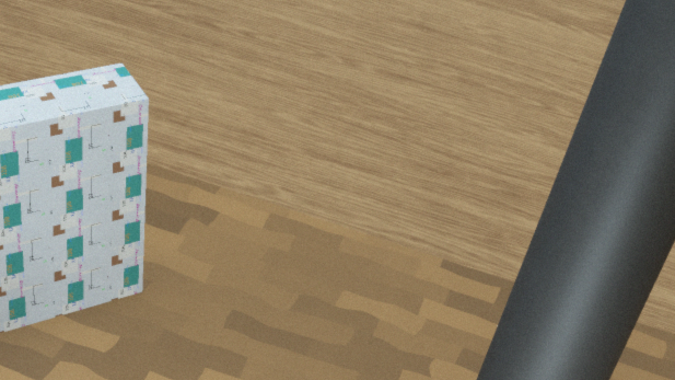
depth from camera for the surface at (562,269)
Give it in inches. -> 24.8
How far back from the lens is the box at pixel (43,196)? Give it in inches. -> 39.7
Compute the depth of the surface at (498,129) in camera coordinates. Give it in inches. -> 102.0
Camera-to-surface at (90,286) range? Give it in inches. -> 43.2
